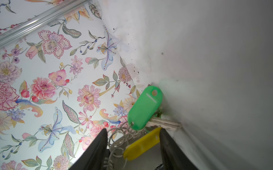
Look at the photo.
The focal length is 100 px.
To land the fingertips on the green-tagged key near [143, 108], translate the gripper twelve millimetres to the right, twenty millimetres up and thirteen millimetres forward.
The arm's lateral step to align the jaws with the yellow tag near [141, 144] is ten millimetres to the right.
